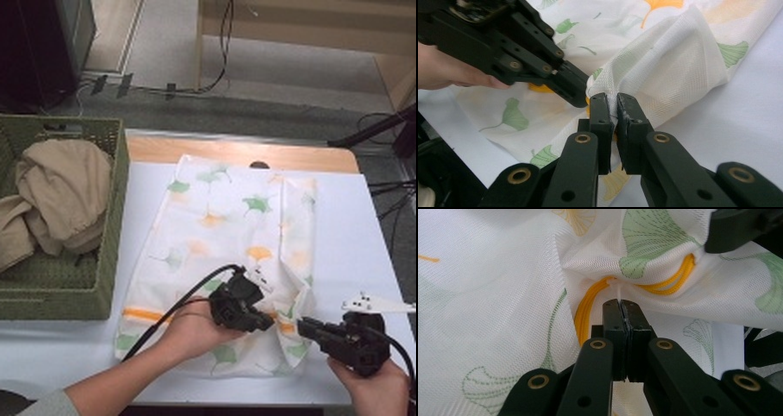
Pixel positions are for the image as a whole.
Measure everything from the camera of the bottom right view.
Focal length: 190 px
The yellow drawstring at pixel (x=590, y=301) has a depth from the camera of 125 millimetres.
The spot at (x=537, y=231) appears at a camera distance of 125 millimetres.
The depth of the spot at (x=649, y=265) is 86 millimetres.
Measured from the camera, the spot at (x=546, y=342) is 104 millimetres away.
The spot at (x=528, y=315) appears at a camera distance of 106 millimetres.
